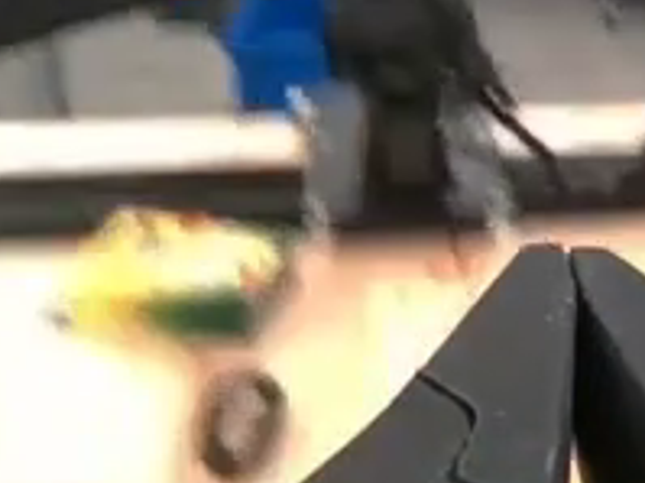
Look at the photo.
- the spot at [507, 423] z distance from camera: 69 mm
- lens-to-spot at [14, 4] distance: 297 mm
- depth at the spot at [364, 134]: 642 mm
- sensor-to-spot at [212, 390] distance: 501 mm
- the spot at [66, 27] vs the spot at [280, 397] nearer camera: the spot at [66, 27]
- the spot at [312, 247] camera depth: 624 mm
